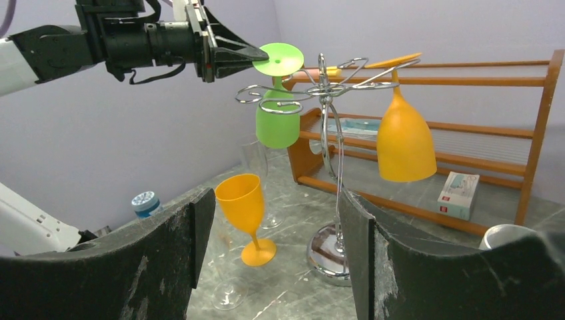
[INFO] forward TCP travel left to the yellow-orange round cup: 18.6 centimeters
[INFO] hand lateral shift for the yellow-orange round cup: left: 6.0 centimeters
